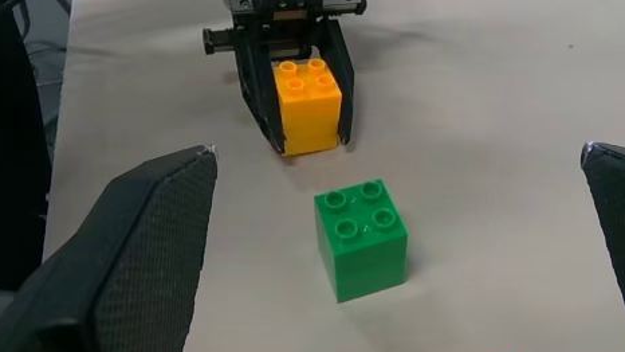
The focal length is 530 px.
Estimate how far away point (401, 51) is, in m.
0.348
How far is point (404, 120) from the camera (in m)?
0.301
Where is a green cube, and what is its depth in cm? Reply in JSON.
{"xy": [361, 229], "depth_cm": 20.7}
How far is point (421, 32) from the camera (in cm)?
36.3
